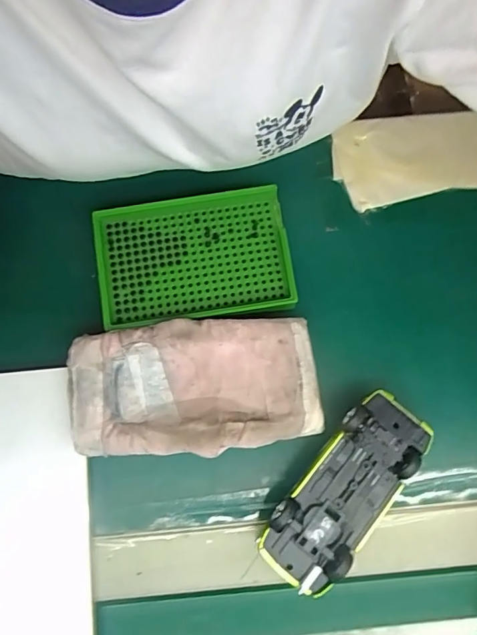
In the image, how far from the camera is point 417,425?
0.317 m

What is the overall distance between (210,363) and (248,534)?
0.404ft

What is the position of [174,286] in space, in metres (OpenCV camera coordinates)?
(-0.047, -0.023, 0.351)

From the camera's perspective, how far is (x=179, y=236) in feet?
1.170

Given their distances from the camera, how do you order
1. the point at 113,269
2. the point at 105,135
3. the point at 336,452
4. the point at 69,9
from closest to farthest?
1. the point at 69,9
2. the point at 105,135
3. the point at 336,452
4. the point at 113,269

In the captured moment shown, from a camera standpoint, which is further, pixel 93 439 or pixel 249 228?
pixel 249 228

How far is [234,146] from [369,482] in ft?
0.736

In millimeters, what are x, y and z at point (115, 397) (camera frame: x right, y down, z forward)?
(-84, 55, 328)

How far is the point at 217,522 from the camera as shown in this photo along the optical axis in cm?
33.5

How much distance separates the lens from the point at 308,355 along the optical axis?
0.322 m

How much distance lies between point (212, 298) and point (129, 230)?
8.1cm

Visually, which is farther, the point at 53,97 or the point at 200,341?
the point at 200,341

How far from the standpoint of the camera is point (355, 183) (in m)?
0.377

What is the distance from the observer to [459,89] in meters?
0.256

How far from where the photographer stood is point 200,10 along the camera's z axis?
7.67 inches

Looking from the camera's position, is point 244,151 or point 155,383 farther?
point 155,383

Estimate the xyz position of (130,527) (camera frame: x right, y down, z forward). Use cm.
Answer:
(-7.6, 14.8, 33.4)

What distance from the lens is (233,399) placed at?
329 millimetres

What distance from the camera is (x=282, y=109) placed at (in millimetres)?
255

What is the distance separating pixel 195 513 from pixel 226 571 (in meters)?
0.043

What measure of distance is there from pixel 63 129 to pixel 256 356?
18.2 centimetres

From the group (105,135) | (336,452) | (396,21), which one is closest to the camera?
(396,21)

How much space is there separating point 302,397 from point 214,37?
213 millimetres
